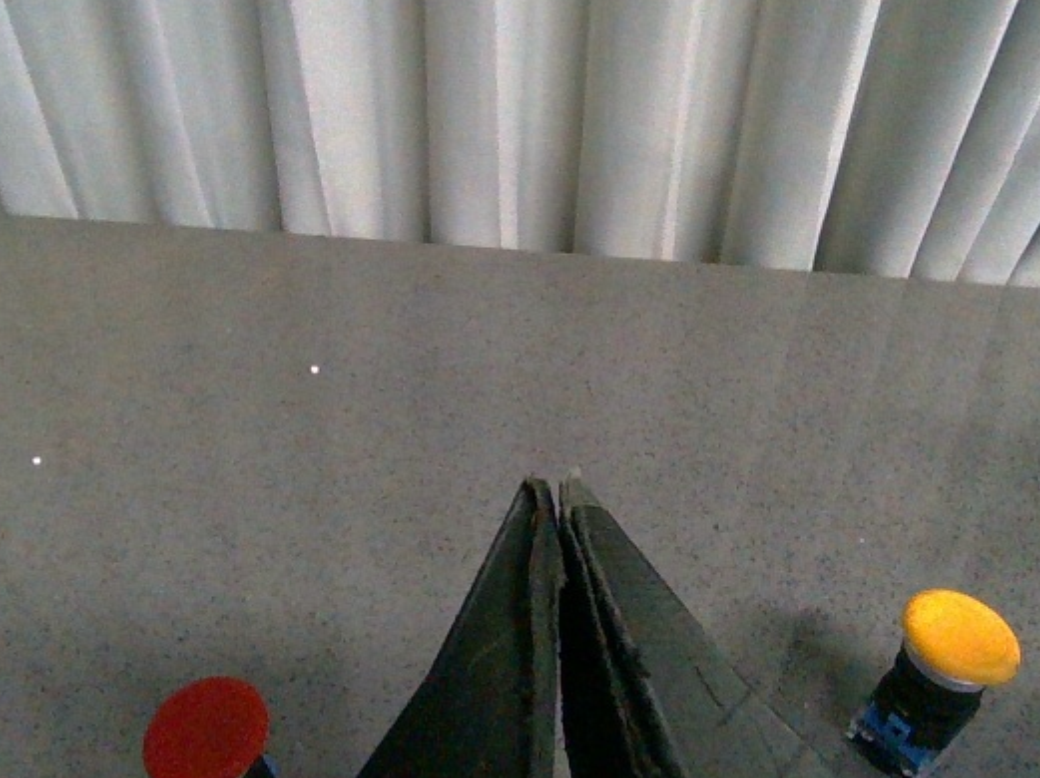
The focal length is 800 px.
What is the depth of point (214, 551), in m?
0.408
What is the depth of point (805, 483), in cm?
45.6
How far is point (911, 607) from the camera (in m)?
0.294
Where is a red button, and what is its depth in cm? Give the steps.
Position in the image: (206, 741)
Endpoints: (144, 740), (266, 740)
Size in pixels = 266 - 144 = 122 px
Real size ≈ 3.5 cm
Depth = focal length · real size / size in pixels = 800 · 3.5 / 122 = 23.0 cm
